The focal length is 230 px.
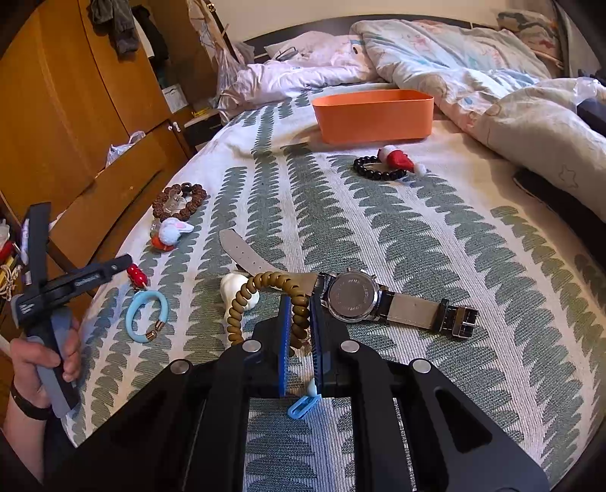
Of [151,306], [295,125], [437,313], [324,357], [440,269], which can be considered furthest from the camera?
[295,125]

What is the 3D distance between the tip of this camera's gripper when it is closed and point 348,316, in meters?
0.041

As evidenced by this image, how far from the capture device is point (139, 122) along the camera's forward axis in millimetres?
1050

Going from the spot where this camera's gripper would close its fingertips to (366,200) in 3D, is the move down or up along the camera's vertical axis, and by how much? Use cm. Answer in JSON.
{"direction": "up", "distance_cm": 7.9}

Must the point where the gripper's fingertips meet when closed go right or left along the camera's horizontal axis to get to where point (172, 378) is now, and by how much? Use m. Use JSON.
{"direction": "left", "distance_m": 0.041}

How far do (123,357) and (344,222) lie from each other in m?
0.276

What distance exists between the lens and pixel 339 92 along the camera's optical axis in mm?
662

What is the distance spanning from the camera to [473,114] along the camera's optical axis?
257 mm

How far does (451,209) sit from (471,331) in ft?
0.394

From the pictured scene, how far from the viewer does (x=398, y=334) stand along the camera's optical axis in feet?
0.451

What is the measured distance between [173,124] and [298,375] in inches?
70.82

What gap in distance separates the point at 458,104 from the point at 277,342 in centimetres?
45.5

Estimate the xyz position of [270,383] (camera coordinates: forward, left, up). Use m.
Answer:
(0.065, 0.009, -0.045)

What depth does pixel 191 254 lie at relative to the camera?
275 millimetres

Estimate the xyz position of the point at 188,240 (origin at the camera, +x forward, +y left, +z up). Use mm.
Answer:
(304, 155, 4)

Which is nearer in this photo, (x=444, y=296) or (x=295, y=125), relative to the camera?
(x=444, y=296)

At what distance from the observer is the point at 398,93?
0.365 m

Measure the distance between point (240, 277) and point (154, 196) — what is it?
1208 millimetres

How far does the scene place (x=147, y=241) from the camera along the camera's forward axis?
1.061 feet

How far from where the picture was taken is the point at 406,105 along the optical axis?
0.268 meters

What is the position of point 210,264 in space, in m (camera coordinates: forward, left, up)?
(0.251, 0.101, -0.024)

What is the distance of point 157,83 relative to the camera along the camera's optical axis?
3.643ft

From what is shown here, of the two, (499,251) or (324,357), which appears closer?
(324,357)

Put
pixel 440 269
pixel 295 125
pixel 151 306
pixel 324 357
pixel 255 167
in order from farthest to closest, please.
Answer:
pixel 295 125 > pixel 255 167 > pixel 151 306 > pixel 440 269 > pixel 324 357

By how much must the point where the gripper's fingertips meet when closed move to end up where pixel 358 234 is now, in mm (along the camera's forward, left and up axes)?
(64, -49, 44)

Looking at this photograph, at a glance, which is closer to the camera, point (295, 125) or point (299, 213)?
point (299, 213)

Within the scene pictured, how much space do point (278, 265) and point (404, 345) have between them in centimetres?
12.8
